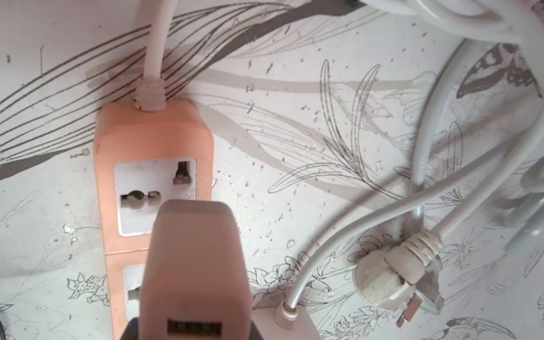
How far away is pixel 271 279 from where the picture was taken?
221 mm

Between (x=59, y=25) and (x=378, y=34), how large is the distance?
15.2cm

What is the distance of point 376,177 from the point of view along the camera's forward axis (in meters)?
0.22

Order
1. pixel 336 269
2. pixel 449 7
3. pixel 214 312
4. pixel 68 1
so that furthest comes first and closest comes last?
pixel 336 269, pixel 449 7, pixel 68 1, pixel 214 312

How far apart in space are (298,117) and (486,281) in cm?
25.1

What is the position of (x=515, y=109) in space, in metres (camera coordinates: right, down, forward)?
(0.145, -0.036, 0.238)

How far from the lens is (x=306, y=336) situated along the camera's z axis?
0.22m

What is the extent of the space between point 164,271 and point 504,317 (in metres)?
0.39

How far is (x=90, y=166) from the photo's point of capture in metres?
0.14

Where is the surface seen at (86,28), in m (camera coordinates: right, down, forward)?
(-0.076, -0.055, 0.113)

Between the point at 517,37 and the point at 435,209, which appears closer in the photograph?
the point at 517,37

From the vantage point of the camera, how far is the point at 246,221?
191 mm

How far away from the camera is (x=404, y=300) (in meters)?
0.24

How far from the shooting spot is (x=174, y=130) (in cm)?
11.7

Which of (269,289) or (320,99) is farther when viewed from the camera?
(269,289)

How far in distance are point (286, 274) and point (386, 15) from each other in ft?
0.51

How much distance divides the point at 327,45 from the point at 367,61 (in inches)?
1.05

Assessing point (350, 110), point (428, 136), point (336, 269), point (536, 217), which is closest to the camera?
point (350, 110)

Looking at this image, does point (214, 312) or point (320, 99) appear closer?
point (214, 312)

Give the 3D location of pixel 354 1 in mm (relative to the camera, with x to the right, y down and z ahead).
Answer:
(36, -75, 159)

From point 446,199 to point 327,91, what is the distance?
130mm

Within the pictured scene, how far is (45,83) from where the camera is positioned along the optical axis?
0.373ft

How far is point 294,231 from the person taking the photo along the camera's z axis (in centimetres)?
21.0
